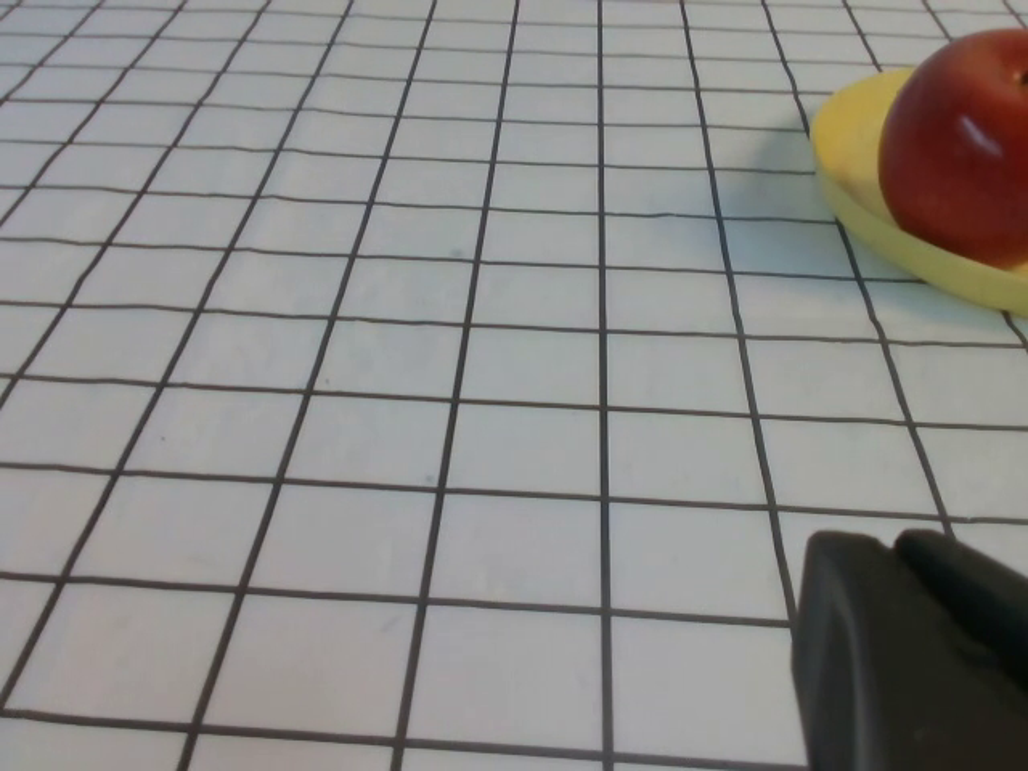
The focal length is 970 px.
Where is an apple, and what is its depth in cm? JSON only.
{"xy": [954, 135], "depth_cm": 32.2}
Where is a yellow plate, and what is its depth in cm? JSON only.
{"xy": [852, 119], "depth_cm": 43.5}
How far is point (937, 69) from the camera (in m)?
0.33
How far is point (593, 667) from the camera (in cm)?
24.5
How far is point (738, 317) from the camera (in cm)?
34.8
